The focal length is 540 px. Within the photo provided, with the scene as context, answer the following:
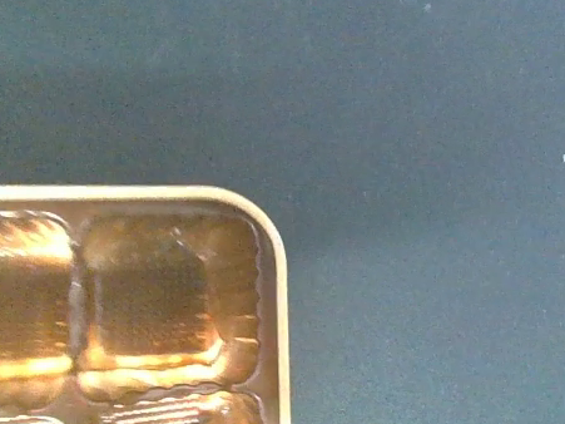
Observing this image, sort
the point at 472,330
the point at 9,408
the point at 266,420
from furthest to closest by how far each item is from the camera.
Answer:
the point at 472,330, the point at 266,420, the point at 9,408

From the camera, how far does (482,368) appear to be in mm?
198

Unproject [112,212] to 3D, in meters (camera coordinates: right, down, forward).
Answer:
(-0.050, 0.000, 0.169)

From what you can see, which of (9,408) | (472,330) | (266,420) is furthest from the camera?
(472,330)

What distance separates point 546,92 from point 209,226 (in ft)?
0.482

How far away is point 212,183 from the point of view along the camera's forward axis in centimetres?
18.2

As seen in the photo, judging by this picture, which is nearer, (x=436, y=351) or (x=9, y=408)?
(x=9, y=408)

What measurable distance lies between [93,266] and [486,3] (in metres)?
0.174

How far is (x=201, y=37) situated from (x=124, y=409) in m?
0.119

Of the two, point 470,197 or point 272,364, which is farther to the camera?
point 470,197

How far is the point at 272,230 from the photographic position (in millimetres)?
184

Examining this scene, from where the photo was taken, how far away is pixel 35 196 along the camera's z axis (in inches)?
6.54

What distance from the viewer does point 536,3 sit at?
21.5cm

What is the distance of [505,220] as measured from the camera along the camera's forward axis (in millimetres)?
205

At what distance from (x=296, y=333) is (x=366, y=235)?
0.042 meters

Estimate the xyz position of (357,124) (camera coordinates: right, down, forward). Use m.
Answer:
(0.027, -0.031, 0.194)

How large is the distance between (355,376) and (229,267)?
59 millimetres

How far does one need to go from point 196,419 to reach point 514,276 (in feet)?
0.420

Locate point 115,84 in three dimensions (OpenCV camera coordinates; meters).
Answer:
(-0.051, -0.040, 0.178)

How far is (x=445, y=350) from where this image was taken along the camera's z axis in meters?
0.195

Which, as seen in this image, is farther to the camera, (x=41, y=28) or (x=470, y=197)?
(x=470, y=197)

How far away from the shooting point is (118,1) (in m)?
0.180

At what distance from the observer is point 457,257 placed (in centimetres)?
19.9
